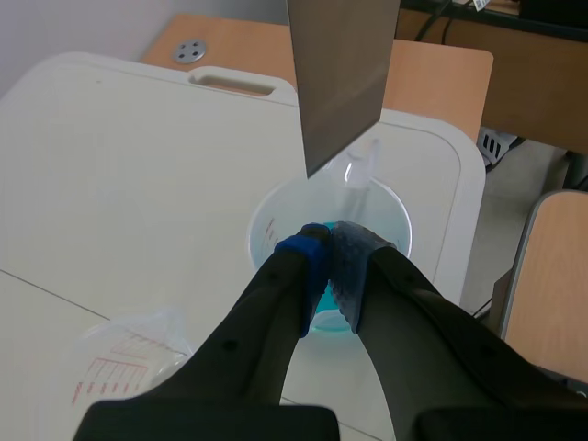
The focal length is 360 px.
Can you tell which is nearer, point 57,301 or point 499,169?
point 57,301

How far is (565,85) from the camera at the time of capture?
0.857 m

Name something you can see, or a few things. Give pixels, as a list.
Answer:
- clear beaker [115,363]

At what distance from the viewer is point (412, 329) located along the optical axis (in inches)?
3.17

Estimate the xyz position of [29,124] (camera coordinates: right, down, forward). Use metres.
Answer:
(-0.314, -0.122, 0.420)

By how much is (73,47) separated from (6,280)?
499 mm

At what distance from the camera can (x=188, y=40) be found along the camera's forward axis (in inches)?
31.72

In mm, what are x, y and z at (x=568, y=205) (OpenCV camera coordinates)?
(391, -33, 516)

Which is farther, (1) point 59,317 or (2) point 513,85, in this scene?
(2) point 513,85

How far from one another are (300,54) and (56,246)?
12.88 inches

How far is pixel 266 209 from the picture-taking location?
0.769 feet

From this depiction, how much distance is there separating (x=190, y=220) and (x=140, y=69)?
0.235 m

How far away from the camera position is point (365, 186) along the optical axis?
23.4 cm

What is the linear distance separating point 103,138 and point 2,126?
0.143 m

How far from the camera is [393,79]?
2.230ft

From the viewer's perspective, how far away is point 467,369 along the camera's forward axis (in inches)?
2.43

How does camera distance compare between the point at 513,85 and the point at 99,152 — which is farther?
the point at 513,85

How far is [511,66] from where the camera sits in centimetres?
86.2
